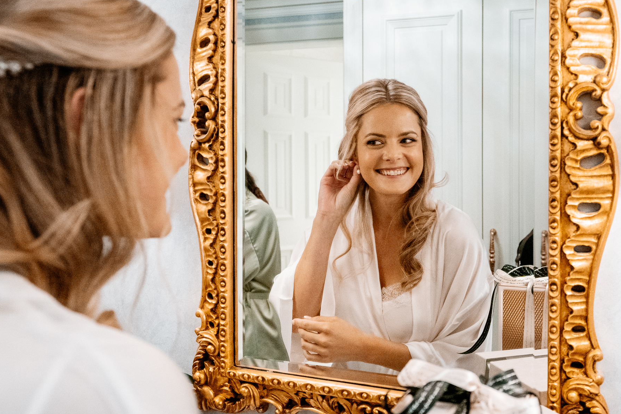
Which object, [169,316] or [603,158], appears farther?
[169,316]

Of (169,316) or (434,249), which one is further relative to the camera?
(169,316)

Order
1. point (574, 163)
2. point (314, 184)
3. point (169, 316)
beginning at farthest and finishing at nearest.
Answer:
1. point (169, 316)
2. point (314, 184)
3. point (574, 163)

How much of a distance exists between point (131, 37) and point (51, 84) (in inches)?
6.4

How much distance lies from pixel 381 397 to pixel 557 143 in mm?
506

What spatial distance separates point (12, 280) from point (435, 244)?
641mm

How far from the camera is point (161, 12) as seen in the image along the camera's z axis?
0.95 m

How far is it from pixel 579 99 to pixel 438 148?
0.22 metres

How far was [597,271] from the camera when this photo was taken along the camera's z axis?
70 centimetres

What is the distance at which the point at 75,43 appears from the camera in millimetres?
691

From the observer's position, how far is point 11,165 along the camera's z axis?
0.67 metres

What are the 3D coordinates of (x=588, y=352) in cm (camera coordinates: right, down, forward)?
(43, 23, 70)

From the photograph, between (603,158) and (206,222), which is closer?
(603,158)

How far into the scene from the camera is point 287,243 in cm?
85

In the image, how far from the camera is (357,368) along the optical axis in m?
0.82

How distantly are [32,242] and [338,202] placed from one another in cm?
48

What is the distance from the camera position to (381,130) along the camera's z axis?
0.78 m

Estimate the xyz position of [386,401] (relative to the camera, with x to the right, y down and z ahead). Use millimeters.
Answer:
(130, 333, 778)

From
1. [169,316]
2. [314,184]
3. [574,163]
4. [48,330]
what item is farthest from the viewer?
[169,316]

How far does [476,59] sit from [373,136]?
20 cm

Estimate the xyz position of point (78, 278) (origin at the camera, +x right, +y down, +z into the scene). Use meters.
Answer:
(-0.38, 0.12, 0.75)

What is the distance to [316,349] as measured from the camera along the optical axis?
2.76 feet

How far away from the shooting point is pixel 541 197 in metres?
0.71
